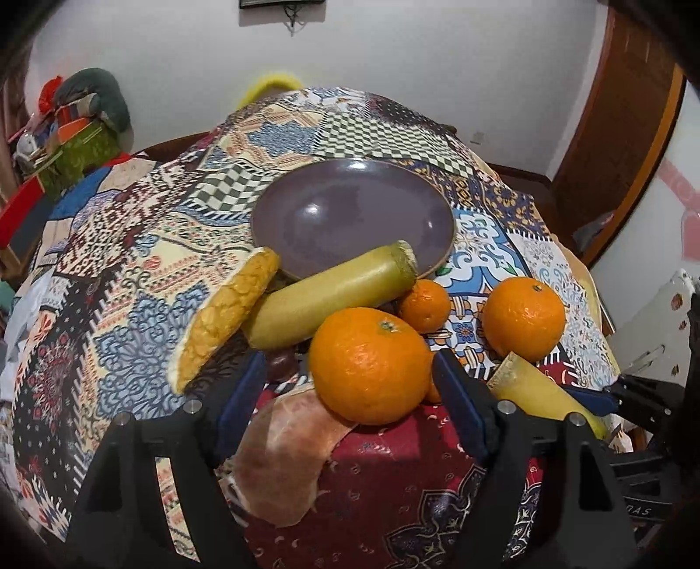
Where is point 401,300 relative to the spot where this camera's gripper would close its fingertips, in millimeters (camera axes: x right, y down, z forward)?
(33, -23, 43)

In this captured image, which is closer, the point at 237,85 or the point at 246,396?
the point at 246,396

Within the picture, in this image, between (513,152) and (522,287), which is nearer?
(522,287)

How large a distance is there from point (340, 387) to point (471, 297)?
143 mm

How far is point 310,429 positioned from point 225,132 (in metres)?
0.584

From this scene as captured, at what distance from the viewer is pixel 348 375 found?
0.363ft

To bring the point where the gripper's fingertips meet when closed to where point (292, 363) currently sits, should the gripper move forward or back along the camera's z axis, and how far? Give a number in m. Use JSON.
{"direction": "forward", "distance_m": 0.028}

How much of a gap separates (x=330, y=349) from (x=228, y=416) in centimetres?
5.7

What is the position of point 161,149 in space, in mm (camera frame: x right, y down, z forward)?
(-649, -452, 668)

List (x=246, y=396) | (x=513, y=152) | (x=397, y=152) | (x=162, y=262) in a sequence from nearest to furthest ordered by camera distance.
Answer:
1. (x=246, y=396)
2. (x=162, y=262)
3. (x=397, y=152)
4. (x=513, y=152)

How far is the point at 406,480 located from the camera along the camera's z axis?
11.2 cm

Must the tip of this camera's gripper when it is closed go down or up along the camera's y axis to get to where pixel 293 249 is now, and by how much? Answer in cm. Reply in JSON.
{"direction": "up", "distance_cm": 6.2}

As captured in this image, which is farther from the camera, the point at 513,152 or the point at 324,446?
the point at 513,152

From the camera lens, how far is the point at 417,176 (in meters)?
0.287

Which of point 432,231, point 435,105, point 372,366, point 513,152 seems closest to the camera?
point 372,366

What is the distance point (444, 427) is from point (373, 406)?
0.059 metres

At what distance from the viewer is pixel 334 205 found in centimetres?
27.3

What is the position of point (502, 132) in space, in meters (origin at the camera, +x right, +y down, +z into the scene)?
(1.044, -1.026, 1.426)

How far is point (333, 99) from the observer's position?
1.626ft

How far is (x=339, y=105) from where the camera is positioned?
0.490 meters

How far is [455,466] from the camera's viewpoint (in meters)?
0.116

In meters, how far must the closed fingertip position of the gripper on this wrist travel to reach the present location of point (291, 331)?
0.042

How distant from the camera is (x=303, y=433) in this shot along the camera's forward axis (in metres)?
0.118

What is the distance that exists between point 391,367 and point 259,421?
7.2 cm

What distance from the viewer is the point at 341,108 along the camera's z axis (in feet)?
1.593

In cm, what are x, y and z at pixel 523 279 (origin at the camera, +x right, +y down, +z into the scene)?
(12.6, -0.2, 16.8)

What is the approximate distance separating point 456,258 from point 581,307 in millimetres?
178
